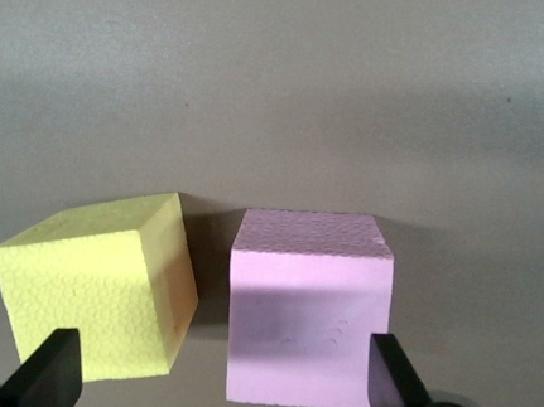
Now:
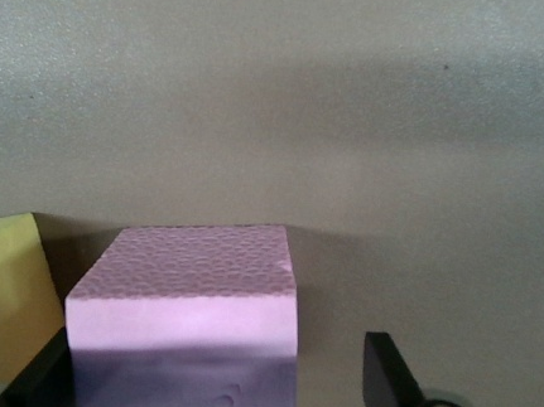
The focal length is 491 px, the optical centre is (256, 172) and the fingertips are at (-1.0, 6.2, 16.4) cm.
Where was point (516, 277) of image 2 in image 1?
out of view
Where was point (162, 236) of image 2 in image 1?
[279, 216]
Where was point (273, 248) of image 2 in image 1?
[368, 229]
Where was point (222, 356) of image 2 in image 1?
[337, 299]
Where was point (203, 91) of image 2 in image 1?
[317, 108]
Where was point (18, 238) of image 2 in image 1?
[173, 210]
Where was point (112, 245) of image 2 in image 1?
[244, 219]
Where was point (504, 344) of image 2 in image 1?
[542, 325]
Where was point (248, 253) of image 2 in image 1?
[350, 231]
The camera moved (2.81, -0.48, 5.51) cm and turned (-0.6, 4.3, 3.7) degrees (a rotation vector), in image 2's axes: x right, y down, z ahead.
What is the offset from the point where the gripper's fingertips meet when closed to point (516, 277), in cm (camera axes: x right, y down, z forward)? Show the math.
Match in image 1: out of view, so can't triangulate
Depth ≈ 18.6 cm
Right of the camera ≈ 10.0 cm
Down from the camera ≈ 4.0 cm
From the fingertips = (right, down, depth) - fingertips = (10.0, 4.0, 18.6) - (-1.0, 6.2, 16.4) = (11.0, -2.2, 2.2) cm
Would the fingertips close on that exact spot? no
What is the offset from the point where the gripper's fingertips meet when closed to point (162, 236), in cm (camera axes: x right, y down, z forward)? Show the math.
Match in image 1: (279, 216)
Lens distortion: small
With the camera's turn undone = (279, 216) rotated by (0.6, -4.3, -3.7) degrees = (245, 210)
Disparity in x = 245 - 162 = 83 px
Pixels from centre = 245 - 256 = -11 px
Depth = (focal length × move right - pixels from centre × move ahead) / disparity = (491 × 2.81 - (-11) × 5.51) / 83 = (1379.71 - (-60.61)) / 83 = 1440.32 / 83 = 17.4 cm
Right of the camera = (x - centre x) × depth / focal length = (162 - 256) × 17.4 / 491 = -3.3 cm
Down from the camera = (y - centre y) × depth / focal length = (236 - 172) × 17.4 / 491 = 2.3 cm
From the fingertips = (right, down, depth) - fingertips = (-3.3, 2.3, 17.4) - (-1.0, 6.2, 16.4) = (-2.3, -3.9, 1.0) cm
Would the fingertips close on that exact spot? no
